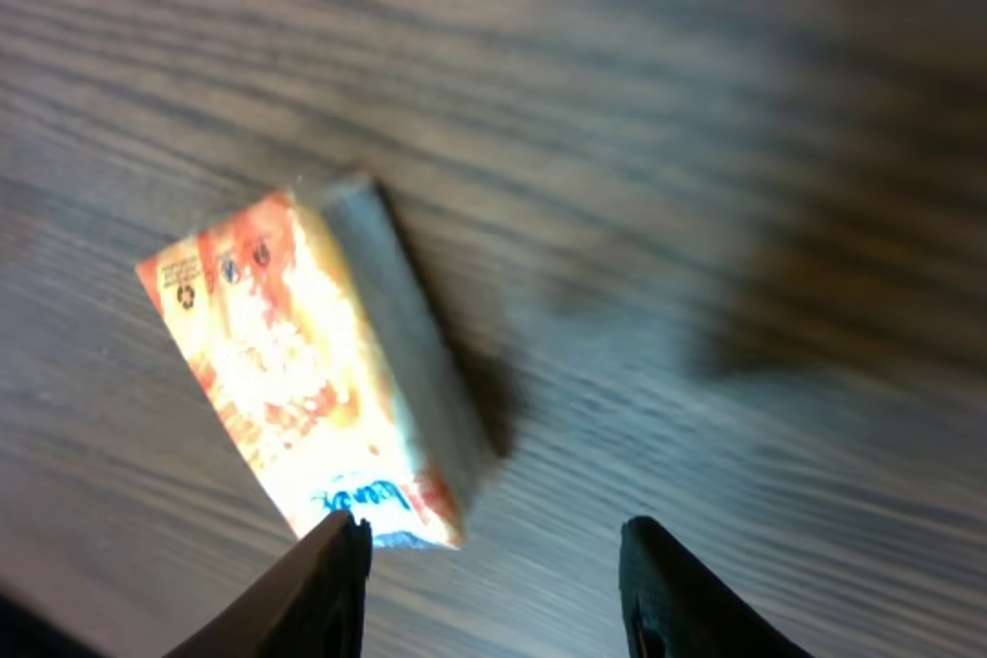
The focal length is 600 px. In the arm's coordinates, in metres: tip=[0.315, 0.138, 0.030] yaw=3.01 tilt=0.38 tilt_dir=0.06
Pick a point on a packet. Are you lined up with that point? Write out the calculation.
Packet: pixel (286, 295)
Spot straight below the gripper: (570, 413)
Offset right in the image ~ -0.046 m
Offset up in the image ~ 0.030 m
Image right, in the arm's axes = (cos(yaw), sin(yaw)) = (cos(3.01), sin(3.01)) = (-0.991, 0.131)
Image up, in the arm's axes = (-sin(yaw), cos(yaw)) = (-0.131, -0.991)
Move = offset right * image right + offset up * image up = -0.046 * (-0.991, 0.131) + 0.030 * (-0.131, -0.991) = (0.042, -0.036) m
Target = tip + move = (0.315, 0.138) + (0.042, -0.036) = (0.357, 0.102) m
Distance to move = sqrt(0.042**2 + (-0.036)**2) = 0.055 m
Lined up (within 0.02 m)? 0.055 >= 0.02, so no
